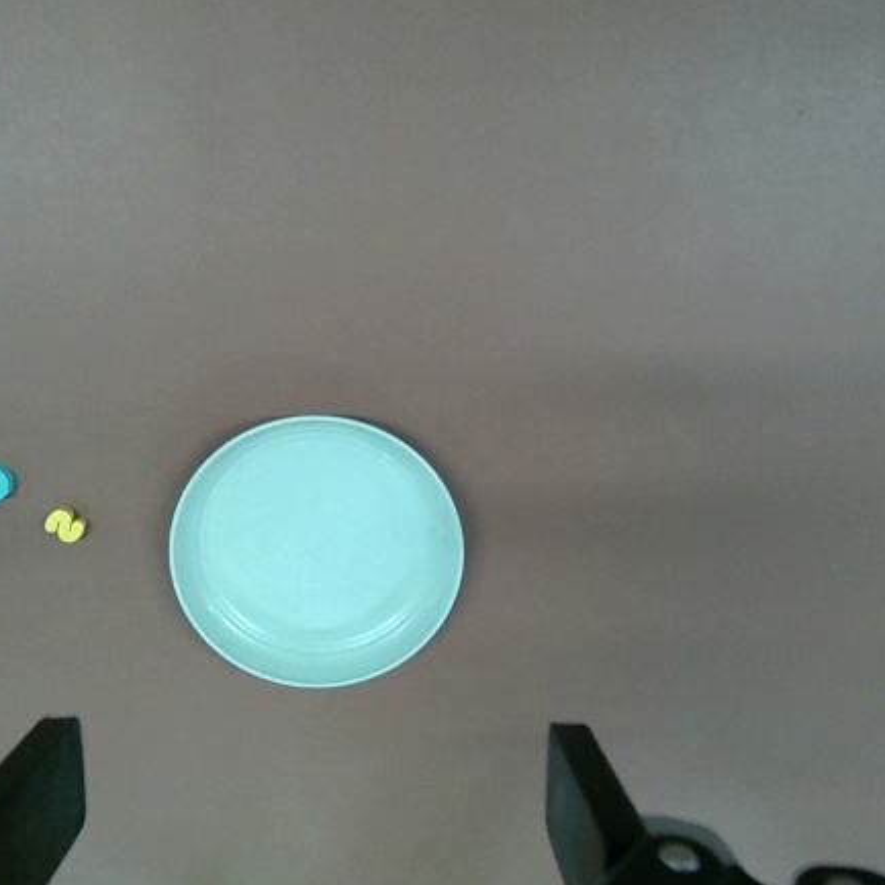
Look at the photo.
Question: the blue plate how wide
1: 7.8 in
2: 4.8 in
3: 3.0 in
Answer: 1

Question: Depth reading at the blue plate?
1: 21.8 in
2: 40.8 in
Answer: 1

